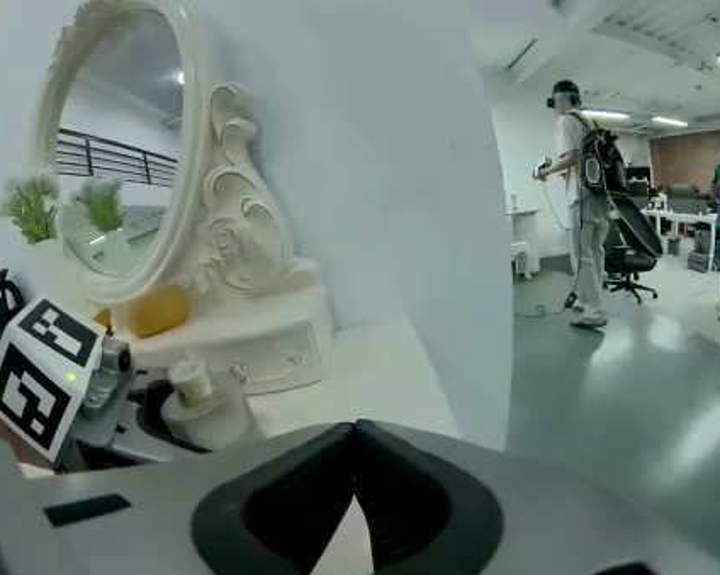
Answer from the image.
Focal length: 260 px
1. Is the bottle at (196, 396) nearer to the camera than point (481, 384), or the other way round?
the bottle at (196, 396)
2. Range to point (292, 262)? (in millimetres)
approximately 376 mm
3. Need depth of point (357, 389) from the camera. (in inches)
approximately 10.7 in
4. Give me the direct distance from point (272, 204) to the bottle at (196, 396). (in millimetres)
approximately 277 mm
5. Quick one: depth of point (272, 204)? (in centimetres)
approximately 35.1 cm
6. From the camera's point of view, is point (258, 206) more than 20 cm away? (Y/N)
Y
